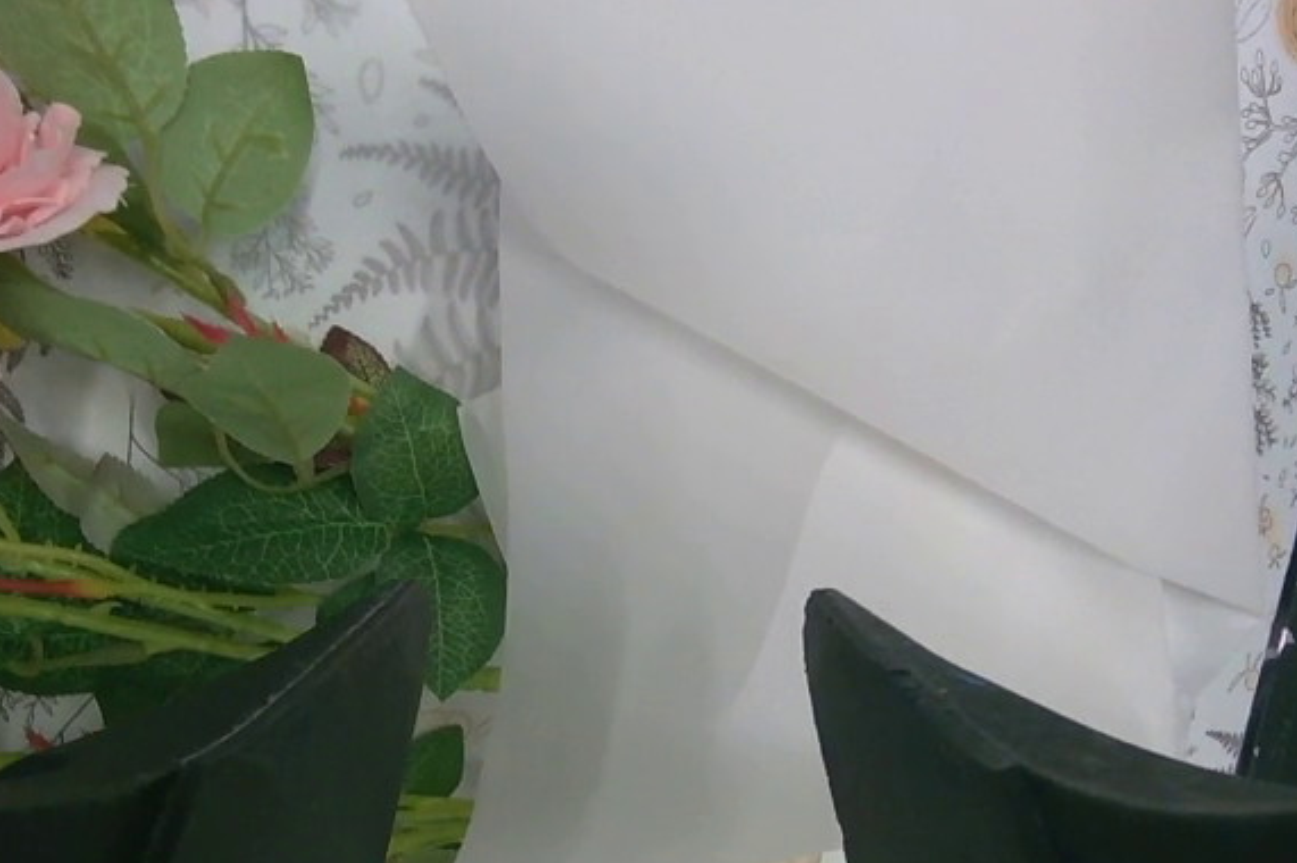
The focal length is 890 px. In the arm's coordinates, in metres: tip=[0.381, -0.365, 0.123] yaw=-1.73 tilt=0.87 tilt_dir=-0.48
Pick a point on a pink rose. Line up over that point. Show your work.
Pink rose: at (5, 180)
Going straight down, the gripper lands at: (501, 547)
Error right in the picture ≈ -0.094 m
Error up in the picture ≈ 0.070 m
Picture right, in the arm's axes = (cos(yaw), sin(yaw)) = (cos(-1.73), sin(-1.73)) = (-0.159, -0.987)
Picture up, in the arm's axes = (-sin(yaw), cos(yaw)) = (0.987, -0.159)
Move = error right × picture right + error up × picture up = -0.094 × (-0.159, -0.987) + 0.070 × (0.987, -0.159) = (0.084, 0.082) m
New position = tip + move = (0.381, -0.365) + (0.084, 0.082) = (0.465, -0.283) m
Length of the move = √(0.084² + 0.082²) = 0.117 m
Lined up before moving (within 0.02 m)? 0.117 ≥ 0.02, so no
